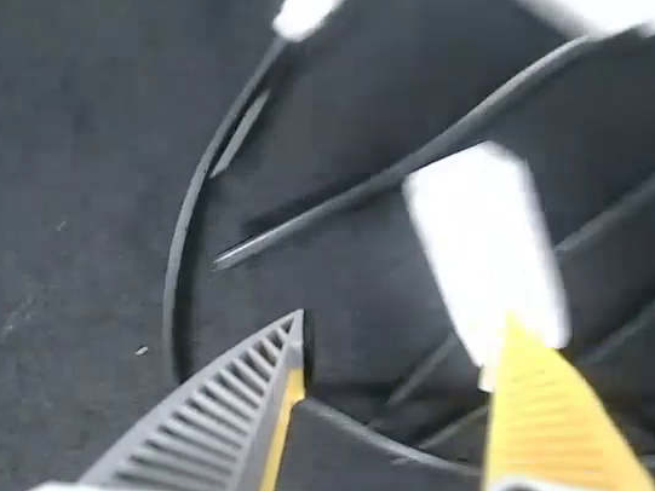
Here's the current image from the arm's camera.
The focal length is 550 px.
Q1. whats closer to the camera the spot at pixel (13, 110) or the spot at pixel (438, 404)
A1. the spot at pixel (13, 110)

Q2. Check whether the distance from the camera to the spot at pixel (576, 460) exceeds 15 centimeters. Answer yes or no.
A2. no

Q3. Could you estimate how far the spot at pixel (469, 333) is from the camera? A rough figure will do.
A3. 16 centimeters

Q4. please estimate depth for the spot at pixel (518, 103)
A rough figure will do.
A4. 13 centimeters

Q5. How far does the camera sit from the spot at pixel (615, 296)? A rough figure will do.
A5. 15 centimeters

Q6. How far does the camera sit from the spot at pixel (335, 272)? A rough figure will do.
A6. 16 centimeters

